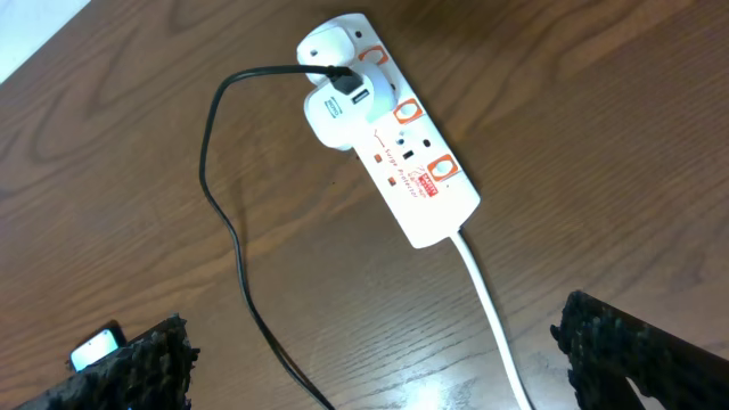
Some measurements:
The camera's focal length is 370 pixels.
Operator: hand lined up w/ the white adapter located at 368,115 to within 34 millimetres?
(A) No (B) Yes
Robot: B
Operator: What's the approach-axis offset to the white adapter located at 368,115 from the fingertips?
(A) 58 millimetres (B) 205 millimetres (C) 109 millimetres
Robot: B
